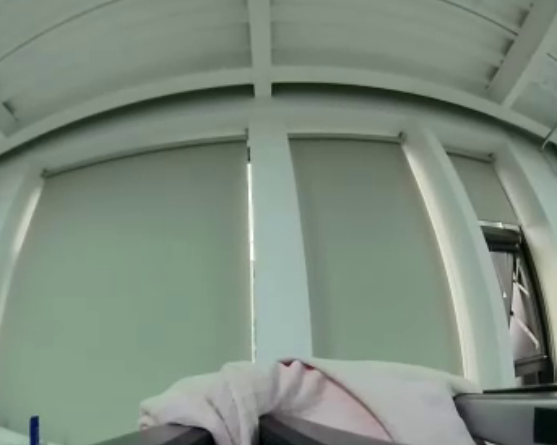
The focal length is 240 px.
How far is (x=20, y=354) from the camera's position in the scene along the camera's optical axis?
771 millimetres

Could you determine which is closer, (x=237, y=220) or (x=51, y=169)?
(x=237, y=220)

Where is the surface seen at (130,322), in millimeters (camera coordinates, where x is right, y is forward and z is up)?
(-684, 941, -433)

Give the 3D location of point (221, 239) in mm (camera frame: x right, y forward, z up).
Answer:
(-279, 1208, -78)

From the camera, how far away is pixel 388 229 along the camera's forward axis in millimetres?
1307

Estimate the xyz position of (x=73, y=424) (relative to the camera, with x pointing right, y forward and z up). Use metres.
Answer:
(-0.937, 0.628, -0.868)

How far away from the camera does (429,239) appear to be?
1.30m

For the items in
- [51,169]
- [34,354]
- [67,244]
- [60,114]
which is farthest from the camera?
[51,169]

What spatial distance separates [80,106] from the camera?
134.3 cm

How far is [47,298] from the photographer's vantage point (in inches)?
38.38

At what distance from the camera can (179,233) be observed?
122.1 centimetres

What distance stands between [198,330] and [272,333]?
0.35 metres

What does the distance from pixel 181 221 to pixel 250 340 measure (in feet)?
2.37

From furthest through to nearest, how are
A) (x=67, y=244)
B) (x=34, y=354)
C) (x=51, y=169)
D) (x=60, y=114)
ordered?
(x=51, y=169) > (x=60, y=114) > (x=67, y=244) > (x=34, y=354)

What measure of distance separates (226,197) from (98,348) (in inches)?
40.30

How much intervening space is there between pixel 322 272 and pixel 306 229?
239mm

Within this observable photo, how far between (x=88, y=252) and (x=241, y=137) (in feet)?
3.78

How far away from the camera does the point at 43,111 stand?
1418mm

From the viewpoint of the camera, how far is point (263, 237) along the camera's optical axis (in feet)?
3.50

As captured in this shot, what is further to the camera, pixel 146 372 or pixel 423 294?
pixel 423 294

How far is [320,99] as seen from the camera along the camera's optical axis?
5.167 feet

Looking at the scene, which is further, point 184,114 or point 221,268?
point 184,114

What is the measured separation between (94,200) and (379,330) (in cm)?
177.1
